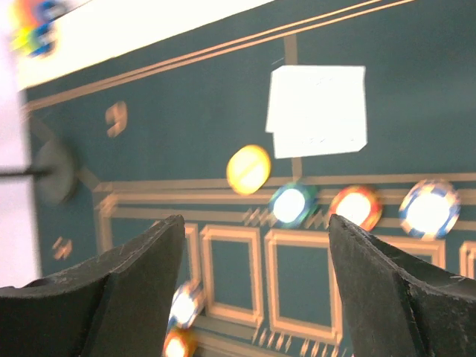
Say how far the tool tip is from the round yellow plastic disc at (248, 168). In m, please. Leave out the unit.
0.215
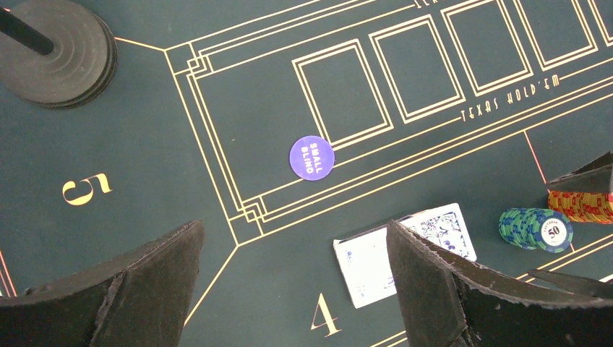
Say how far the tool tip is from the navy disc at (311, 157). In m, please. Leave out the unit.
0.185
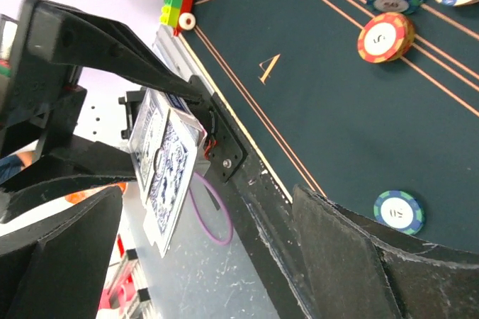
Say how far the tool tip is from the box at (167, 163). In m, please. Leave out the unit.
0.035
